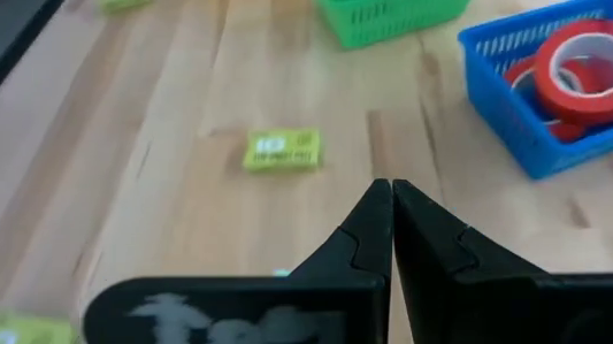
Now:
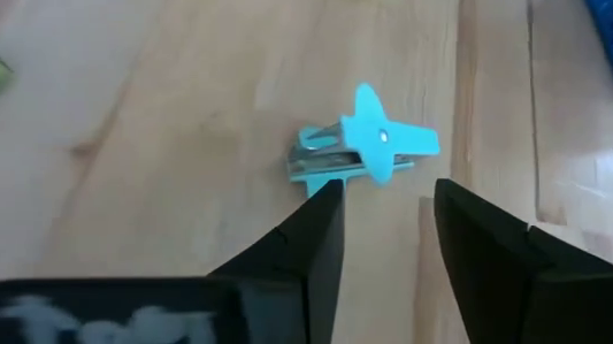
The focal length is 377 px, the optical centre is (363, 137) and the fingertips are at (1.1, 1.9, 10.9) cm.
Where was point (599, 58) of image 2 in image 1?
[501, 152]
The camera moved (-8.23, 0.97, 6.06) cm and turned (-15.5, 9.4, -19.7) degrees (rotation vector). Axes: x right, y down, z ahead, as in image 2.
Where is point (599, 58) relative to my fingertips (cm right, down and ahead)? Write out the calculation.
Match in image 1: (501, 152)
Lens distortion: small
With the camera's turn undone = (501, 152) rotated by (15.5, -9.4, 19.7) degrees = (441, 86)
Shift in x = 441 - 599 = -158 px
Pixels from centre = 441 - 363 = 78 px
Depth = (focal length × move right - pixels from centre × move ahead) / shift = (377 × (-8.23) - 78 × 6.06) / (-158) = (-3102.71 - 472.68) / (-158) = -3575.39 / (-158) = 22.6 cm
Right of the camera ≈ 14.3 cm
Down from the camera ≈ -4.8 cm
Offset = (right, down, depth) - fingertips = (14.3, -4.8, 22.6) - (1.1, 1.9, 10.9) = (13.2, -6.7, 11.7) cm
Between the fingers? no
